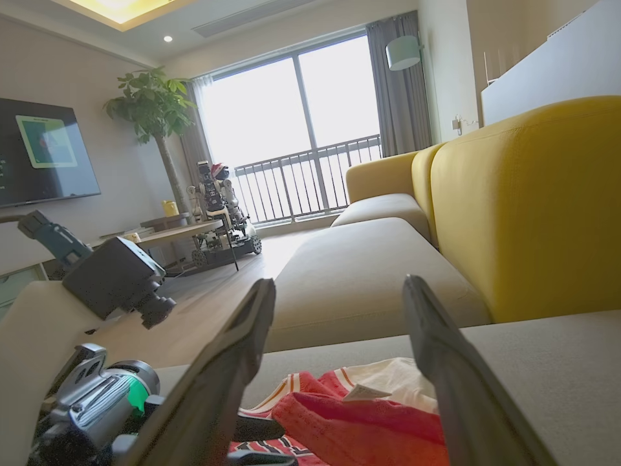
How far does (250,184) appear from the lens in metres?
3.521

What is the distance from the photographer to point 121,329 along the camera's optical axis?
1847mm

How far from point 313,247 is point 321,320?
23.19 inches

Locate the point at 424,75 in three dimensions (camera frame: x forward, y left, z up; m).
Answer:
(2.773, -1.019, 1.415)

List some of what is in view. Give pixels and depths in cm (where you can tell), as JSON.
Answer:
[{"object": "yellow backrest", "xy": [554, 208], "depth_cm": 47.0}, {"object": "garment", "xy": [359, 413]}]

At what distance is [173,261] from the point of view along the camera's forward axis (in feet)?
9.360

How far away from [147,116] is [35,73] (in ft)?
2.520

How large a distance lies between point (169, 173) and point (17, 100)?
1139 mm

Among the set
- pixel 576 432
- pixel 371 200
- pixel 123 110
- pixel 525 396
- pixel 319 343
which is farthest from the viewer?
pixel 123 110

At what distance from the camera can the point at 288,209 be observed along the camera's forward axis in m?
3.481

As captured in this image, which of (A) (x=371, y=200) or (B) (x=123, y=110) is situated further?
(B) (x=123, y=110)

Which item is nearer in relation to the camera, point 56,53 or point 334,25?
point 56,53

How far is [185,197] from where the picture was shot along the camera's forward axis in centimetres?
309.0

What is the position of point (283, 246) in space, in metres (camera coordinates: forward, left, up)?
(2.888, 0.240, -0.123)

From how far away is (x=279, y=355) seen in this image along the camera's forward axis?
0.525 m

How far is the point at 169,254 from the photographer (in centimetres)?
284.6

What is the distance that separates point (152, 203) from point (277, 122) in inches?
56.96

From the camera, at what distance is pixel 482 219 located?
0.628 m
